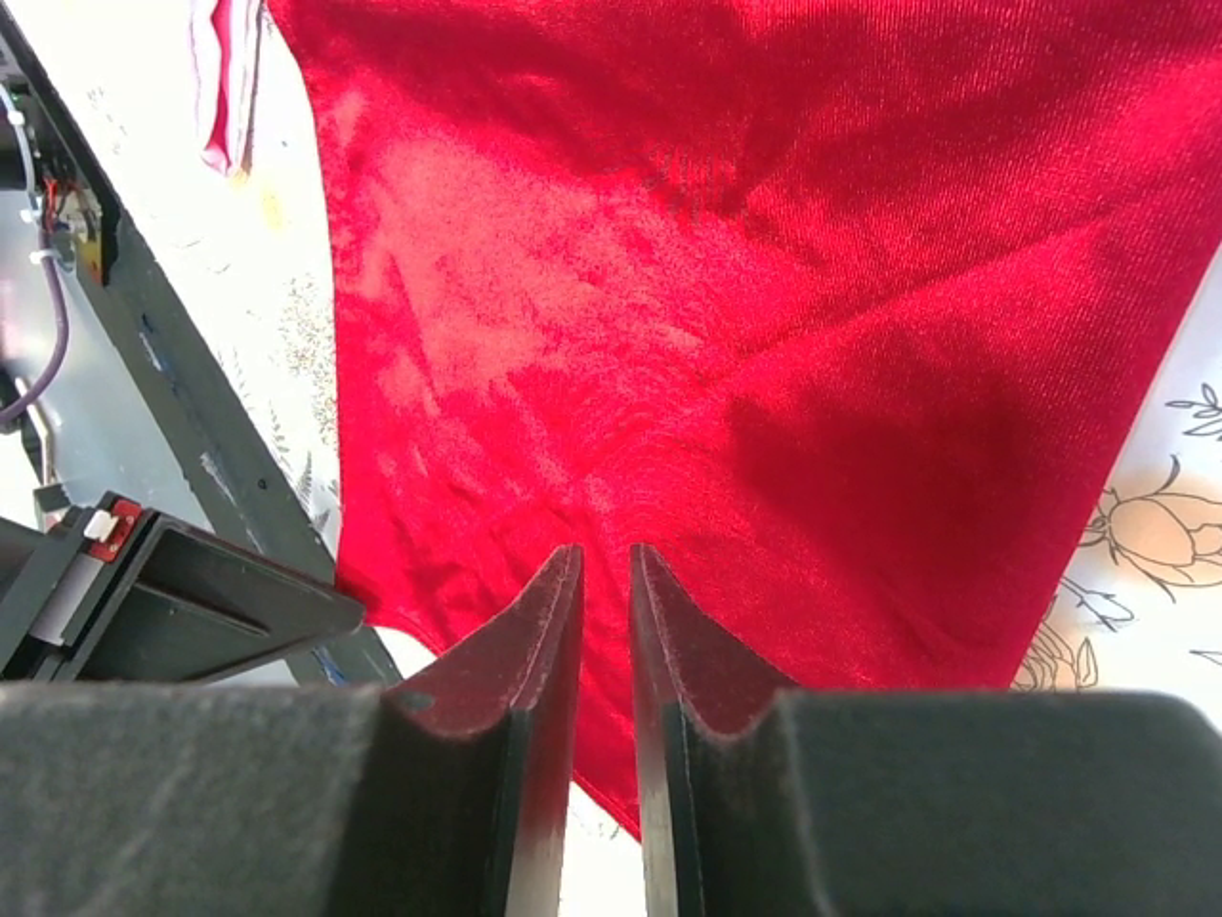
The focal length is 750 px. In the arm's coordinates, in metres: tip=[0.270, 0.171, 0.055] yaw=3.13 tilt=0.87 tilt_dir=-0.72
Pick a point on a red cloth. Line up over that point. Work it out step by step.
Red cloth: at (795, 295)
Where the gripper would land: (723, 502)
Error right in the image ≈ 0.015 m
Error up in the image ≈ 0.050 m
Image right, in the arm's axes = (cos(yaw), sin(yaw)) = (cos(3.13), sin(3.13)) = (-1.000, 0.012)
Image up, in the arm's axes = (-sin(yaw), cos(yaw)) = (-0.012, -1.000)
Move = error right × image right + error up × image up = 0.015 × (-1.000, 0.012) + 0.050 × (-0.012, -1.000) = (-0.016, -0.050) m
Target = tip + move = (0.270, 0.171) + (-0.016, -0.050) = (0.254, 0.121) m
Length of the move = √((-0.016)² + (-0.050)²) = 0.052 m
Lined up to begin with (within 0.02 m)? 0.052 ≥ 0.02, so no
